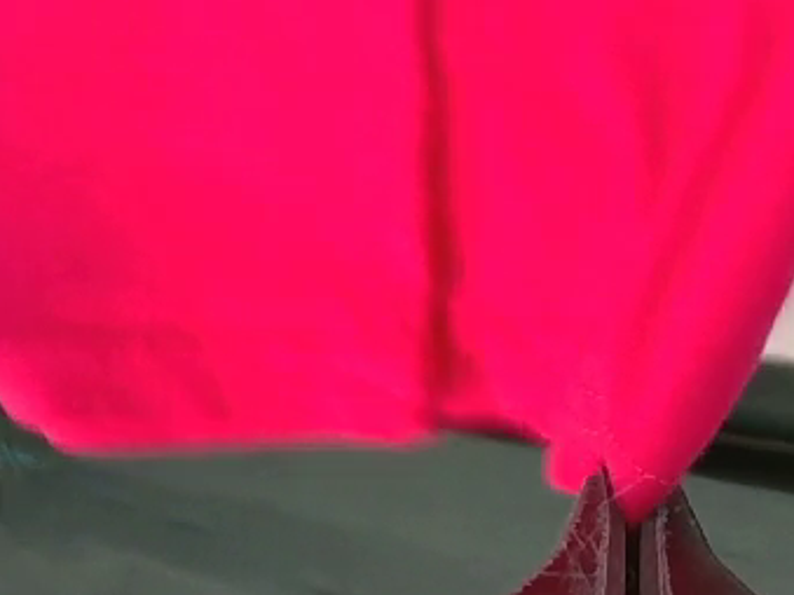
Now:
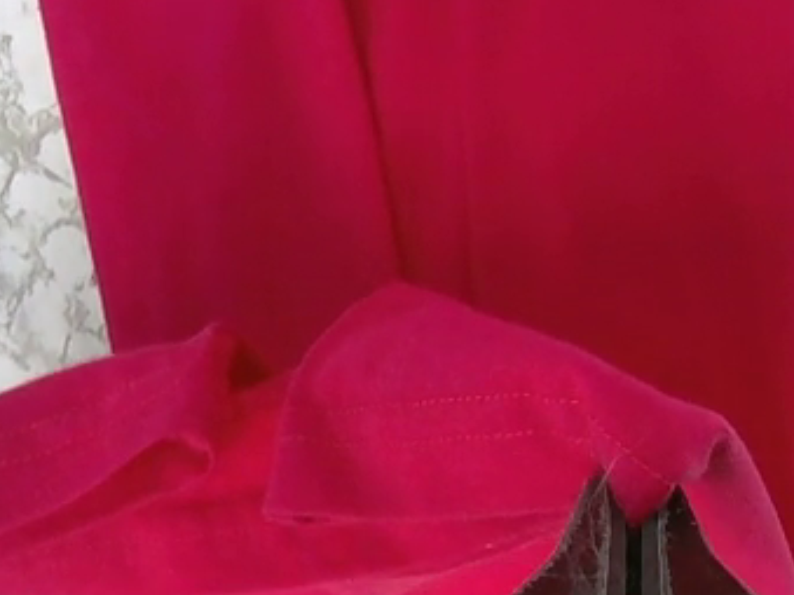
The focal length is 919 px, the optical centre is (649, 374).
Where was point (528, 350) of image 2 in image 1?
moved
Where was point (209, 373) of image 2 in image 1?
moved
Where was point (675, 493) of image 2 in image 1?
on the gripper
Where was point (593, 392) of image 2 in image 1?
moved
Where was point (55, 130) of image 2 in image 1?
out of view
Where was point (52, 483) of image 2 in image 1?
out of view
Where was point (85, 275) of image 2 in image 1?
out of view
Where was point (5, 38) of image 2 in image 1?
out of view
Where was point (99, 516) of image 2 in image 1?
out of view
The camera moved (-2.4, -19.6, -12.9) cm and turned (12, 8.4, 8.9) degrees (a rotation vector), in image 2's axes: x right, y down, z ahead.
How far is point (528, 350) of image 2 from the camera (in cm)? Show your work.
In image 1: it moved, so can't triangulate
Depth by eye ≈ 16.7 cm
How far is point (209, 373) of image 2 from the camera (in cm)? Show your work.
In image 1: it moved, so can't triangulate
Depth by eye ≈ 18.7 cm
